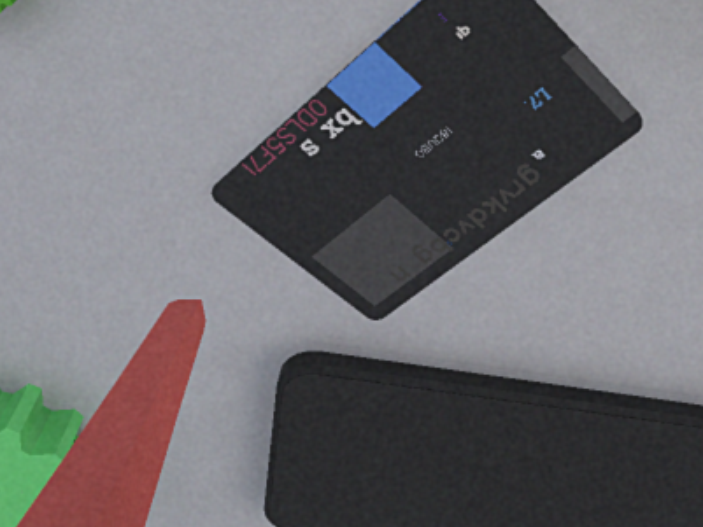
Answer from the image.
Prompt: Distance from the phone at (516, 468) to the card at (430, 142)? (in mm) Use a full sentence.
Response: The actual distance between the card at (430, 142) and the phone at (516, 468) is close to 103 millimetres.

Prompt: Distance from pixel (454, 443) to pixel (628, 191)? (in mm) Use a full sentence.
Response: The actual distance between pixel (628, 191) and pixel (454, 443) is close to 87 millimetres.

Prompt: Distance from pixel (647, 471) to pixel (514, 209)? (in mm) Use a full sentence.
Response: The actual distance between pixel (514, 209) and pixel (647, 471) is close to 93 millimetres.

